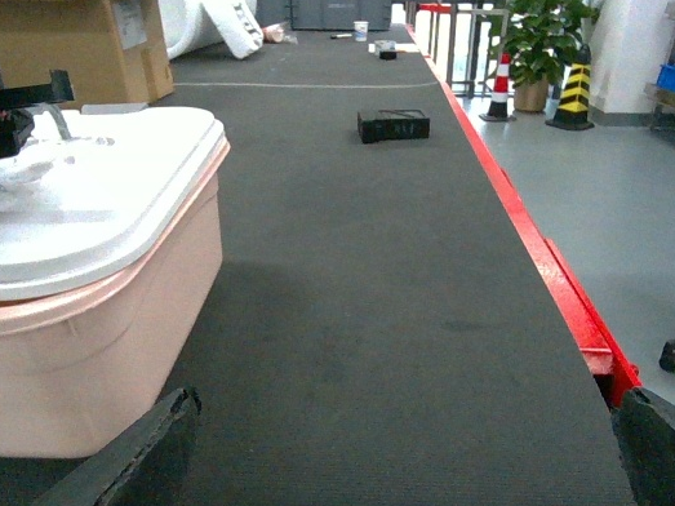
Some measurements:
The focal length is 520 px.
Measured from the camera, the spot at pixel (x=391, y=460) is 34.9 cm away.
The camera sees the spot at pixel (x=369, y=338) at a depth of 46.5 cm.
When the spot at pixel (x=192, y=489) and the spot at pixel (x=102, y=167) are compared by camera distance, the farther is the spot at pixel (x=102, y=167).
The spot at pixel (x=247, y=484) sits 33.8 cm from the camera.
Taking depth into account, the spot at pixel (x=192, y=489) and the spot at pixel (x=247, y=484) are 3.6 cm apart.
The spot at pixel (x=114, y=44) and the spot at pixel (x=400, y=403) are 110.5 cm apart.
